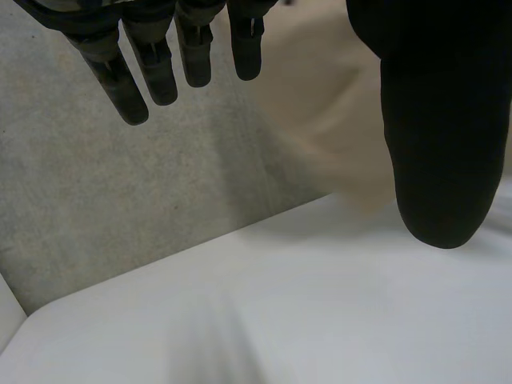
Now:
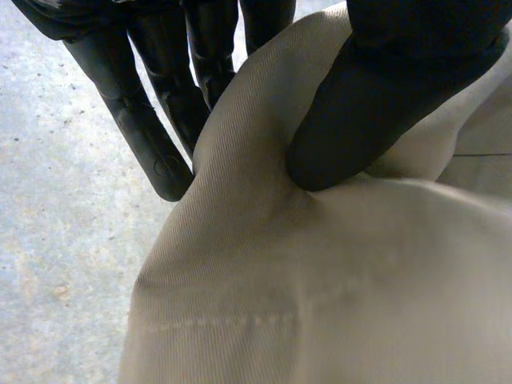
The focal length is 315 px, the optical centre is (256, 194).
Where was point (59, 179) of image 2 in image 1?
out of view
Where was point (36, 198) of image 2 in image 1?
out of view
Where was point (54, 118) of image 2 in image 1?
out of view
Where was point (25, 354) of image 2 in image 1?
[79, 131]
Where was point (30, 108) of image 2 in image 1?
out of view
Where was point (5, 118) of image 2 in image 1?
out of view
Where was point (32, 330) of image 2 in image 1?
[80, 109]
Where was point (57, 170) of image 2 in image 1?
out of view
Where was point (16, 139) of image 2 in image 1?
out of view
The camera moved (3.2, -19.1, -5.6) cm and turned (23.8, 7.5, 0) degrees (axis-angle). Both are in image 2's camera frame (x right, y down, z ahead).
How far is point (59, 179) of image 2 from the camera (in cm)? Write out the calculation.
Same point in image 1: out of view, so can't triangulate
Estimated depth ≈ 68.5 cm
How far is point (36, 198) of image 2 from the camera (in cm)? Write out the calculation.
Same point in image 1: out of view, so can't triangulate
Estimated depth ≈ 66.1 cm
